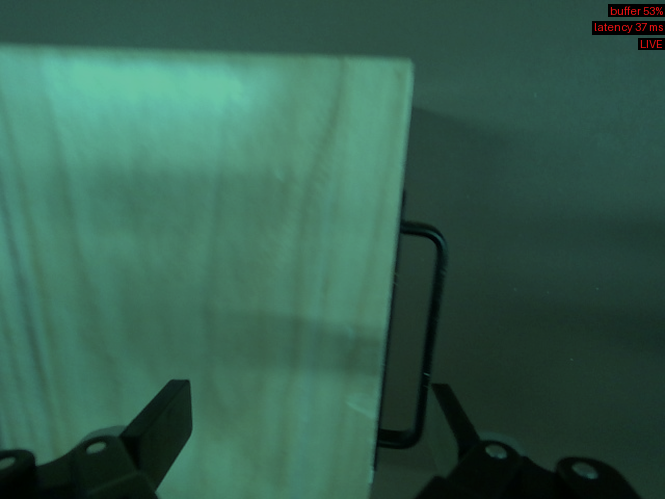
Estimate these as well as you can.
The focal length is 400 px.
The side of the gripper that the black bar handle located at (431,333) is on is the right.
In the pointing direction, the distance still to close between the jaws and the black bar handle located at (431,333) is 10.3 cm.
